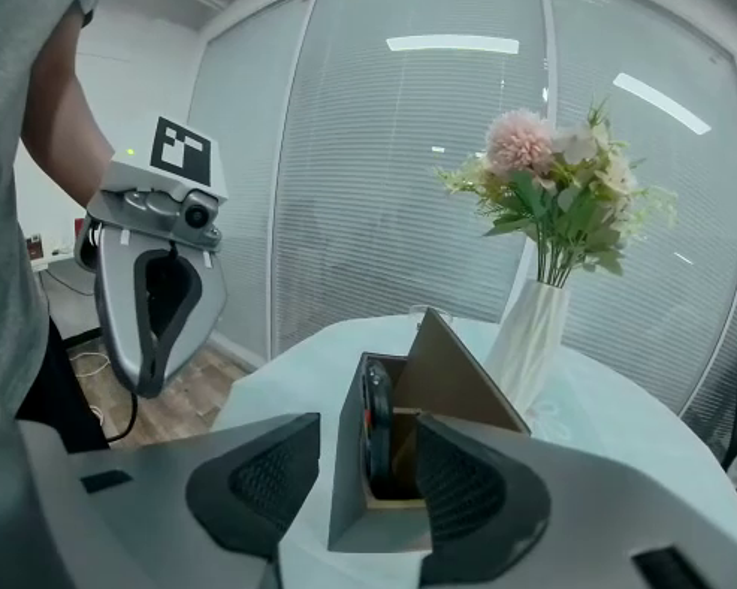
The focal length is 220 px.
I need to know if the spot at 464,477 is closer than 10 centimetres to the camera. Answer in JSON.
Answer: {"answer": true}
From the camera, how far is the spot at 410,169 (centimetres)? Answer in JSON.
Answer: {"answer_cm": 77.9}
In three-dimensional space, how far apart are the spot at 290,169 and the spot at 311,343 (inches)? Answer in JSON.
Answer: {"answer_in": 35.8}
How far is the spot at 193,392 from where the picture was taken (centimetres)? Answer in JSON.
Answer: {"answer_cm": 104.0}
